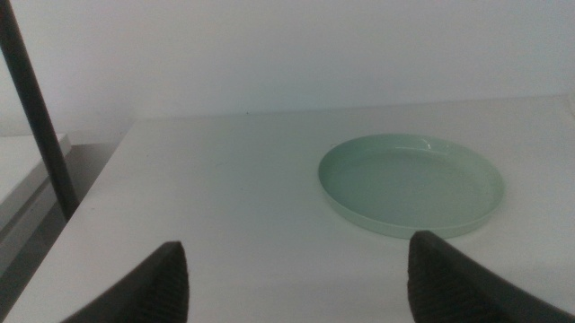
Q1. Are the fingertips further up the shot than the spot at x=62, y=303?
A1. Yes.

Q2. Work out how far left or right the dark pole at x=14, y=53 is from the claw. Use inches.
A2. Should be 9.2 in left.

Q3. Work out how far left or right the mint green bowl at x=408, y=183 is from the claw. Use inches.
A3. Should be 4.9 in right.

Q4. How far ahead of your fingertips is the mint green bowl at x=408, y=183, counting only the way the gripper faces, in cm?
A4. Close to 29.5 cm.

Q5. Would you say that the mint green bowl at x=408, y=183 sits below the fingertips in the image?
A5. No.

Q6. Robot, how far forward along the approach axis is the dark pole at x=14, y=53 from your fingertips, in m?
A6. Around 0.258 m forward.

